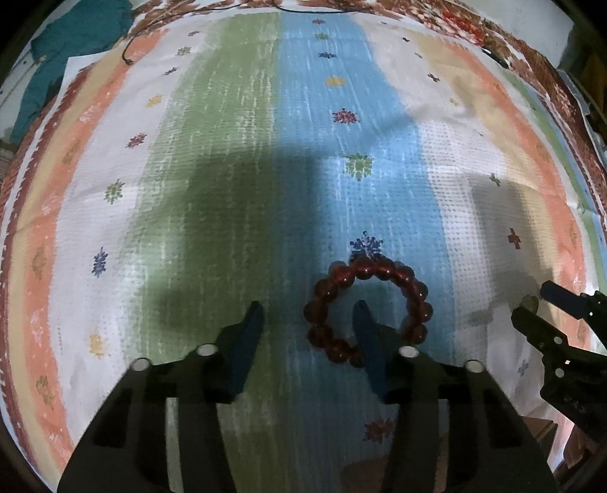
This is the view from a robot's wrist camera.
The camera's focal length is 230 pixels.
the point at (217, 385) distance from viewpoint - 7 cm.
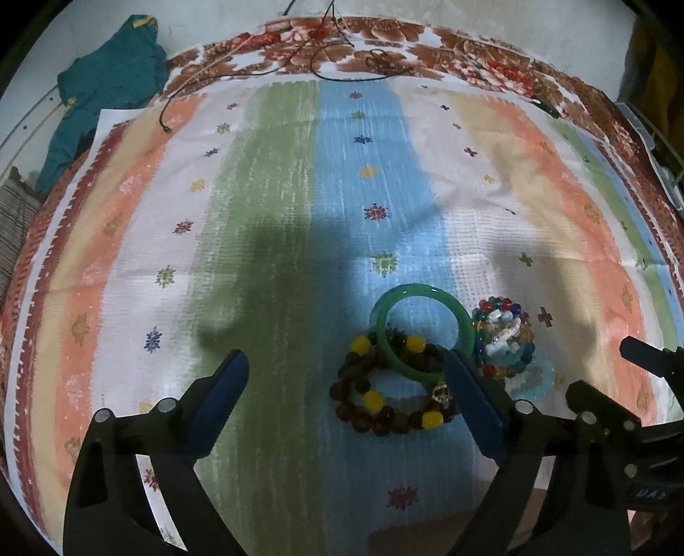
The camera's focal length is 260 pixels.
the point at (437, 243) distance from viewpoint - 21 cm.
